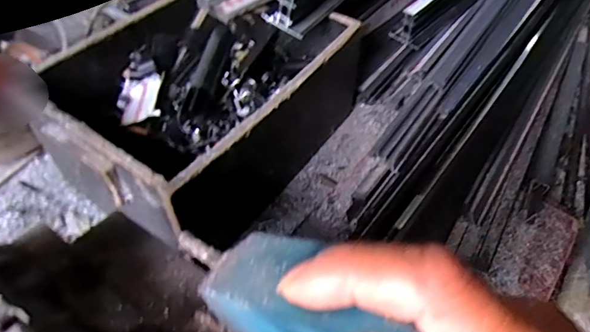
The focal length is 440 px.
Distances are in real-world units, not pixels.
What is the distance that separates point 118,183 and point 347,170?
357mm

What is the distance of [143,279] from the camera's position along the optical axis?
13.01 inches

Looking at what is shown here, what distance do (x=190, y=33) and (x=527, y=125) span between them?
1.891 feet

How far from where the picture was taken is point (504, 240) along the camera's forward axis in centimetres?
61.9

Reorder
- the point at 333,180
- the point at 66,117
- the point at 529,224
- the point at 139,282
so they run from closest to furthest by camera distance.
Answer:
the point at 139,282
the point at 66,117
the point at 529,224
the point at 333,180

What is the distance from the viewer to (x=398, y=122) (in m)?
0.685

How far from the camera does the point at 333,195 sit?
67.6 cm

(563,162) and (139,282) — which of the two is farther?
(563,162)

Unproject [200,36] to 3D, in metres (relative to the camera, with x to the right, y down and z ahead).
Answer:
(-0.146, -0.202, 0.694)

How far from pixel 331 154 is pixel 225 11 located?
28.7cm

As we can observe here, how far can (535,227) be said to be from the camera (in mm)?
627

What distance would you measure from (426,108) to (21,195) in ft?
2.196

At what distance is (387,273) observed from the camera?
0.409 ft

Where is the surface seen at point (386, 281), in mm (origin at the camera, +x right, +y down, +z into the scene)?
(26, 33, 125)

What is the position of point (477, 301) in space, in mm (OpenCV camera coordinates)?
(50, 37, 119)

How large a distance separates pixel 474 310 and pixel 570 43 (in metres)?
0.986

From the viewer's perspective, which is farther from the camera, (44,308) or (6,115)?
(6,115)

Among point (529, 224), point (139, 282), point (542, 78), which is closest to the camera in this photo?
point (139, 282)

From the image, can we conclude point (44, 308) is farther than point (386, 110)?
No

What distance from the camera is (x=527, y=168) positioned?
680mm

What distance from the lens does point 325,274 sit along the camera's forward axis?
0.132 m

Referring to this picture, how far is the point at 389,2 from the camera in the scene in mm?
935

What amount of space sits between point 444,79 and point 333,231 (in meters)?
0.341
